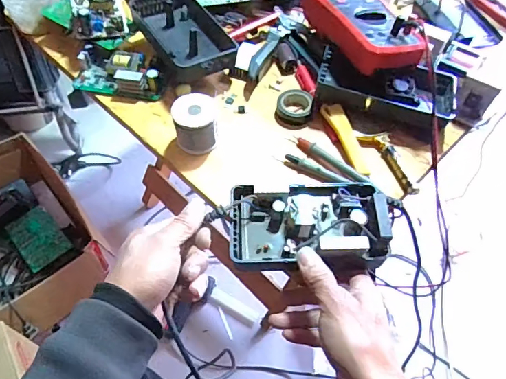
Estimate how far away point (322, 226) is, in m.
0.412
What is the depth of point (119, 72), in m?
0.565
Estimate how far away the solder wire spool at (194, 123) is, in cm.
51.6
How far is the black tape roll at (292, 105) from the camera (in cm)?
55.7
